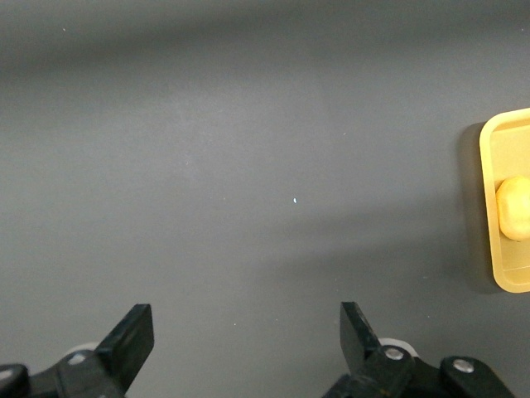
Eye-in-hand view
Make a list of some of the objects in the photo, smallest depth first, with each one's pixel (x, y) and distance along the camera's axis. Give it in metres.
- yellow oval object: [513, 196], 0.439 m
- yellow plastic tray: [504, 139], 0.469 m

